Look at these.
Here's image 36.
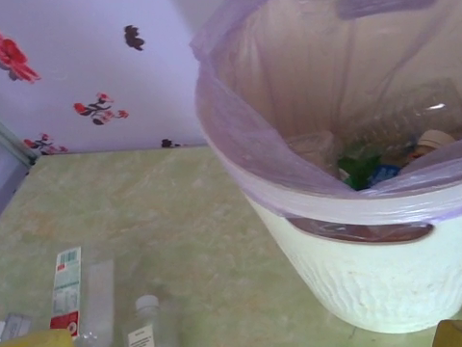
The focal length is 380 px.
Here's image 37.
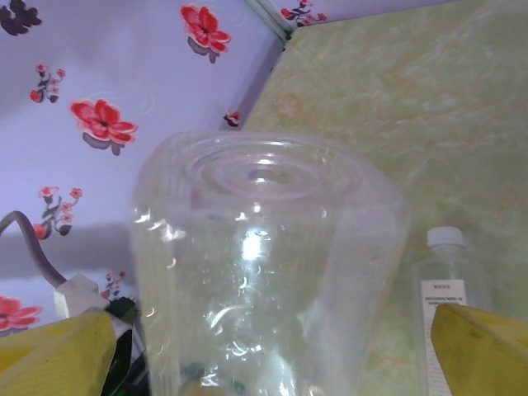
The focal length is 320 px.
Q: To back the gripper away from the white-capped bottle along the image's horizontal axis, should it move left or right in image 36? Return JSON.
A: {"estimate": "right"}
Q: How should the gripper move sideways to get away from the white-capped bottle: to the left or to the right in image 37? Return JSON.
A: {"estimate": "left"}
